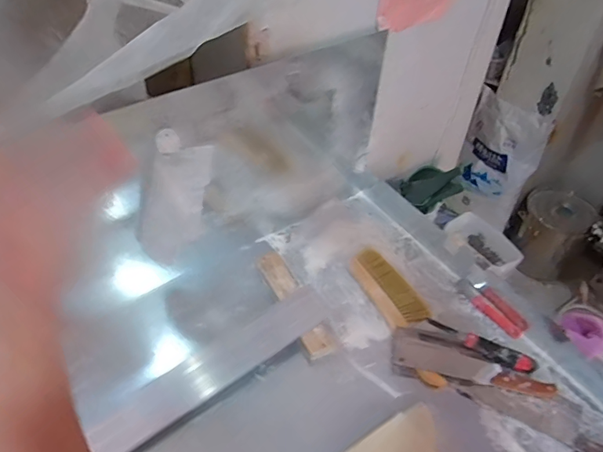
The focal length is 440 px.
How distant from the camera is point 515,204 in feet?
7.212

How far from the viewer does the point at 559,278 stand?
228.6 centimetres

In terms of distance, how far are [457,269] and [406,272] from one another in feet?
0.430

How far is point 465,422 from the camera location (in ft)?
2.629

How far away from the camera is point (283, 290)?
98.0 cm

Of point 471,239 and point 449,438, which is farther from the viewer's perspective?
point 471,239

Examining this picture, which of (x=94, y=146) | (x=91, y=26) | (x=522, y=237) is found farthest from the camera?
(x=522, y=237)

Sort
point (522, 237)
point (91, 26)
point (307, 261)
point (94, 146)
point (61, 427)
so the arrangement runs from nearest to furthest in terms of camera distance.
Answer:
1. point (61, 427)
2. point (91, 26)
3. point (94, 146)
4. point (307, 261)
5. point (522, 237)

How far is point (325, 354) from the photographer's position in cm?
87.4

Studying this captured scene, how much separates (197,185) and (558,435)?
0.794 metres

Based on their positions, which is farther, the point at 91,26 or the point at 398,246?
the point at 398,246

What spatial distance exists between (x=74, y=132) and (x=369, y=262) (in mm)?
677

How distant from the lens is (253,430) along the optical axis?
2.675ft

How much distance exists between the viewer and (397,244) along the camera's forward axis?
1.133 meters

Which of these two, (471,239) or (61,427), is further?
(471,239)

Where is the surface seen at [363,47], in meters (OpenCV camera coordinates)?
(0.132, -0.380, 0.939)

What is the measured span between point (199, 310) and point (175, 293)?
0.225 feet

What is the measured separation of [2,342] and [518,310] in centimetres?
98.3

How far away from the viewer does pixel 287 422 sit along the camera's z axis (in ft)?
2.725

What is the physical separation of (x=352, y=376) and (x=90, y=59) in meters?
0.695

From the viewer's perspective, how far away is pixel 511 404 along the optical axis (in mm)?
825

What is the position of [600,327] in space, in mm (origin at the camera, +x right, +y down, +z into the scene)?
(564, 191, 833)

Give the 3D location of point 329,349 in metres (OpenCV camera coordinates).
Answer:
(0.056, 0.244, 0.878)
